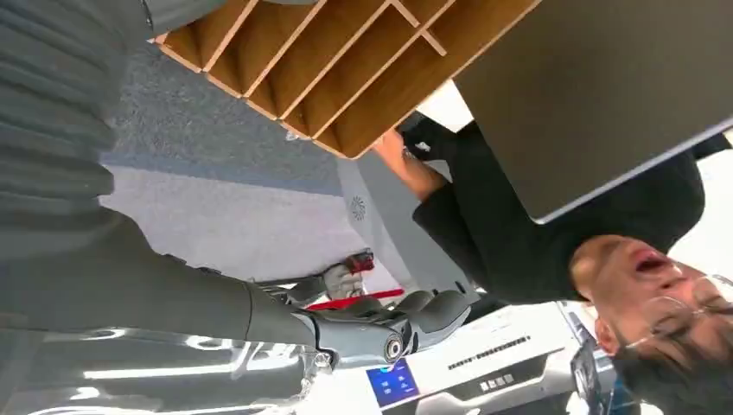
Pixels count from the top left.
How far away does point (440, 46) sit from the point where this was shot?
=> I'd say 21.5 centimeters.
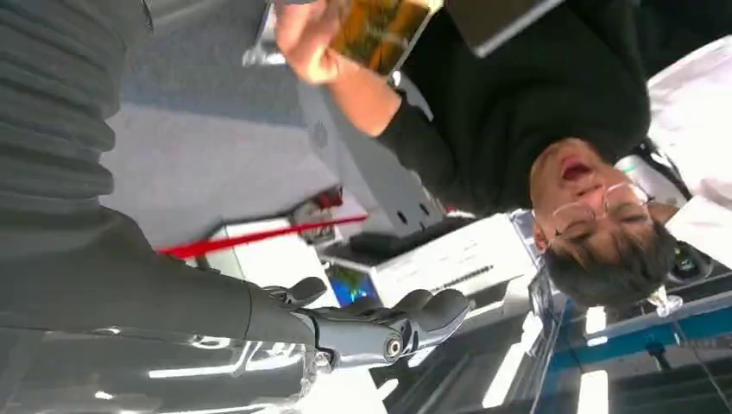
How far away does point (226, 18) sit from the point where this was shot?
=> I'd say 137.5 centimeters.
